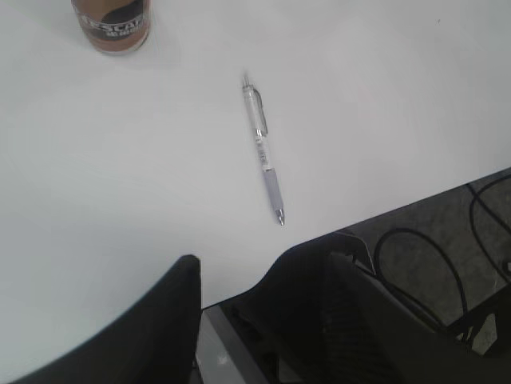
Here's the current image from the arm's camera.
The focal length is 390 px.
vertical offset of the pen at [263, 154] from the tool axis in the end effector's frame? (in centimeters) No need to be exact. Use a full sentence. The up/down move of the end effector in its own frame that lines it up with the pen at [263, 154] is 4 centimeters down.
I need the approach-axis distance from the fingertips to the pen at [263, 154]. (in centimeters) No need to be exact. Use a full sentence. Only counting the approach direction, the pen at [263, 154] is forward of the fingertip plane by 26 centimeters.
